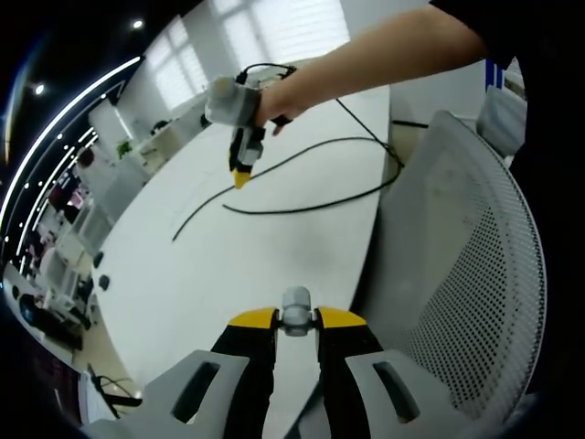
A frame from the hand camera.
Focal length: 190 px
the gland_width	1.8 cm
